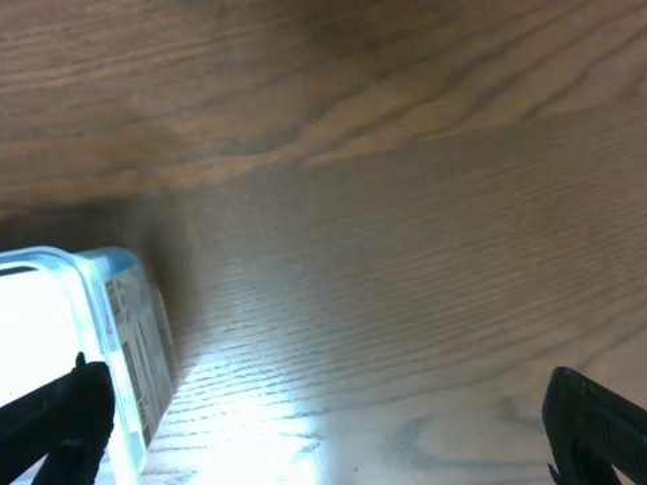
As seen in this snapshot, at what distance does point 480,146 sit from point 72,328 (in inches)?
10.02

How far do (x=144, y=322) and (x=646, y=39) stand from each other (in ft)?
1.17

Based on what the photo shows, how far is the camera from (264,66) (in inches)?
10.47

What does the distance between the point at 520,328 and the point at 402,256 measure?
0.10 metres

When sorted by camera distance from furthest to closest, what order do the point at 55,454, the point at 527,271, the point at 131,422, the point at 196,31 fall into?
1. the point at 527,271
2. the point at 196,31
3. the point at 131,422
4. the point at 55,454

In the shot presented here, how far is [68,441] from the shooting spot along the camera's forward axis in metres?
0.08

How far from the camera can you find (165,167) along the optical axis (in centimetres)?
27.0

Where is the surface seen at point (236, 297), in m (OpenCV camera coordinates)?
(-0.055, 0.035, 0.281)

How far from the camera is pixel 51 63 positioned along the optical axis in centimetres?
26.0

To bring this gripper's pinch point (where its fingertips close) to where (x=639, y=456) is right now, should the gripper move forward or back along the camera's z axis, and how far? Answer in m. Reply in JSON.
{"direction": "back", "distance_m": 0.028}

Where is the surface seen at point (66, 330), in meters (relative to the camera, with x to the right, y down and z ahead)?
(-0.128, 0.044, 0.217)

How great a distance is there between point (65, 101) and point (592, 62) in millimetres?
329

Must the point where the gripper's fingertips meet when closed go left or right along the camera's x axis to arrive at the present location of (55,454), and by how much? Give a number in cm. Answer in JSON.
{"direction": "left", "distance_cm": 5.1}

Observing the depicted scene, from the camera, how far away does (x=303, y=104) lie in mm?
269

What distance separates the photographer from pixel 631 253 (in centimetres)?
29.0

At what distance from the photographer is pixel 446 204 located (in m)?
0.28

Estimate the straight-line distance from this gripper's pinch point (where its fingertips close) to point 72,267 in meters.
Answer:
0.15

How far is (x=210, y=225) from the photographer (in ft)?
0.90

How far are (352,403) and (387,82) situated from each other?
0.21 m

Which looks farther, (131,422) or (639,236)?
(639,236)

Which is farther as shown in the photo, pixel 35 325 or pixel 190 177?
pixel 190 177

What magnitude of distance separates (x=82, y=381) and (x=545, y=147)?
286mm

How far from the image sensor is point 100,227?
272mm

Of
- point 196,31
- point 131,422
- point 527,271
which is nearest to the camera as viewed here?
point 131,422

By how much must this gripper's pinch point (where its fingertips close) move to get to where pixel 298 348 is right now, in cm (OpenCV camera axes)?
(-1.7, 3.5, 19.1)

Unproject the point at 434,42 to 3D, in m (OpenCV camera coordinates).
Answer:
(0.069, -0.124, 0.269)

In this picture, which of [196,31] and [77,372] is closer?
[77,372]
